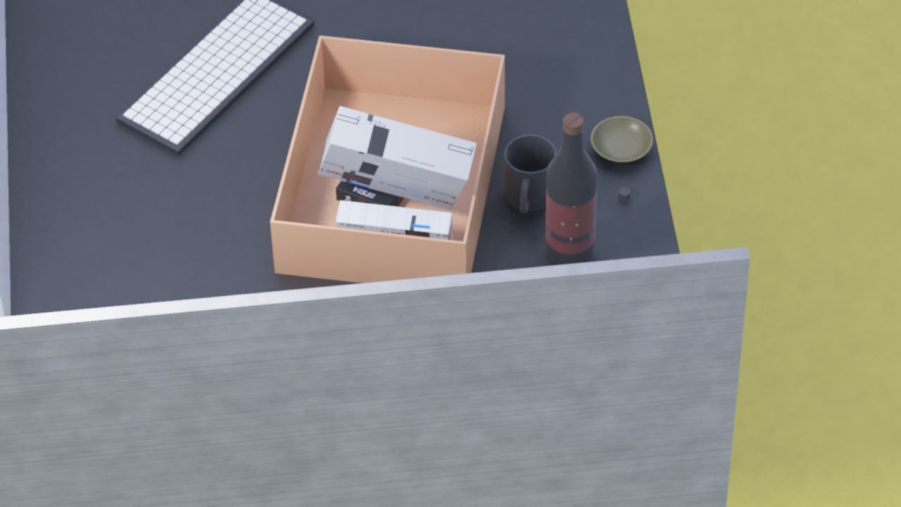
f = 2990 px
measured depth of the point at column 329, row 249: 15.0 ft
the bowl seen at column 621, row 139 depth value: 15.7 ft
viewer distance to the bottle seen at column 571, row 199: 14.7 ft
